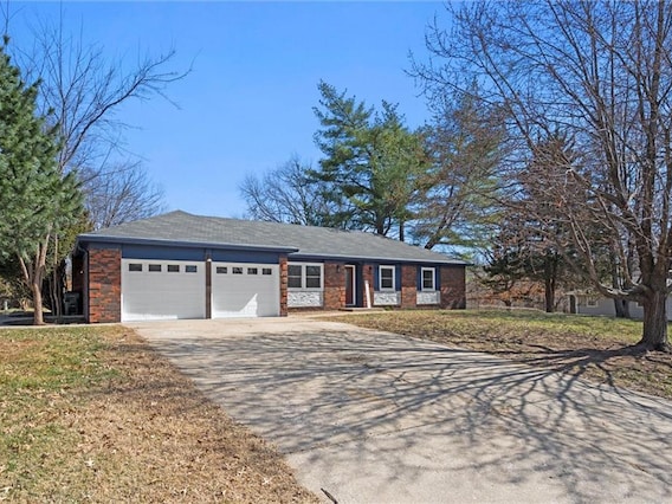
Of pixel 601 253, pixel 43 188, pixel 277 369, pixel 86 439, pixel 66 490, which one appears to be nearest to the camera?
pixel 66 490

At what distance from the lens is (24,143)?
906 cm

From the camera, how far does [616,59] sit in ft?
28.0

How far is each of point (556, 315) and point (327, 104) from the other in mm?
19618

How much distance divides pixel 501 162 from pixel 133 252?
1133 centimetres

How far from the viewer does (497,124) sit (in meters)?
8.86

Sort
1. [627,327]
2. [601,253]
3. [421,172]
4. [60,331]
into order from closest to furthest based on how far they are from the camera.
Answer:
[60,331], [627,327], [601,253], [421,172]

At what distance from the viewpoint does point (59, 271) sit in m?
21.0

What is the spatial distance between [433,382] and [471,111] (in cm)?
509

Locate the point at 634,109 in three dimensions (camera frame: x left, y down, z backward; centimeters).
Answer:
(-519, -248, -854)

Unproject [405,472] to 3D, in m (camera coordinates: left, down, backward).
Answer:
(-0.54, 1.71, -3.82)

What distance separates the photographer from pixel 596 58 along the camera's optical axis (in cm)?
871

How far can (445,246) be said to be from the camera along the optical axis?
31.7 meters

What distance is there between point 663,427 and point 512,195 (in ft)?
16.3

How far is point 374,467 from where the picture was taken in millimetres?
3898

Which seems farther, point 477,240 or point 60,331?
point 477,240

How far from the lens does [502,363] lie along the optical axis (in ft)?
27.4

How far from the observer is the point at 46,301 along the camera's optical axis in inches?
864

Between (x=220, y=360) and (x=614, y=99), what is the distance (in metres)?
8.05

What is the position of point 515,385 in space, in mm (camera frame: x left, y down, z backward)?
(-2476, 1839, -6799)

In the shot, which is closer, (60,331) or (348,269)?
(60,331)

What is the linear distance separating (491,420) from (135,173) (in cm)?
3055

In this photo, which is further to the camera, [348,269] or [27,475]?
[348,269]
